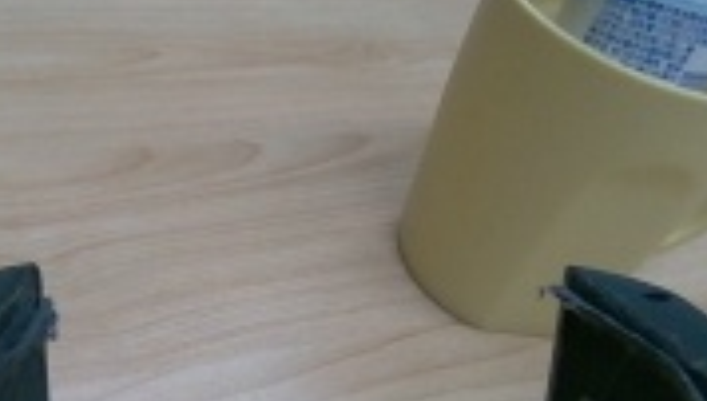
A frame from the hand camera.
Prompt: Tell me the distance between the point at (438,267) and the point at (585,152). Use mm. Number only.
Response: 66

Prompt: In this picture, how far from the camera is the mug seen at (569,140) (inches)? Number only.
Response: 9.4

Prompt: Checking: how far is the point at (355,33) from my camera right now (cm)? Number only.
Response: 41.5

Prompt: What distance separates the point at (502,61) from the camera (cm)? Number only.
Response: 24.5

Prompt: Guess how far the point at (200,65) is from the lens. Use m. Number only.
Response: 0.353

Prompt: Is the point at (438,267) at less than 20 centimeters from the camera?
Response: No.

